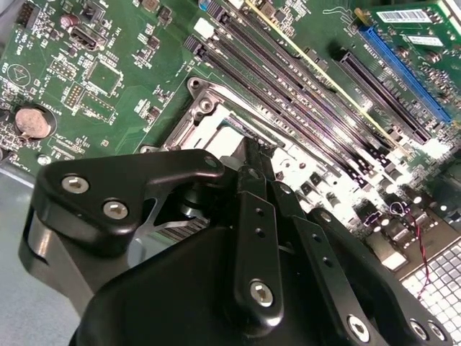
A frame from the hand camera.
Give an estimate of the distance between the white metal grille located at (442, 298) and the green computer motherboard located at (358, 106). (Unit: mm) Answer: 144
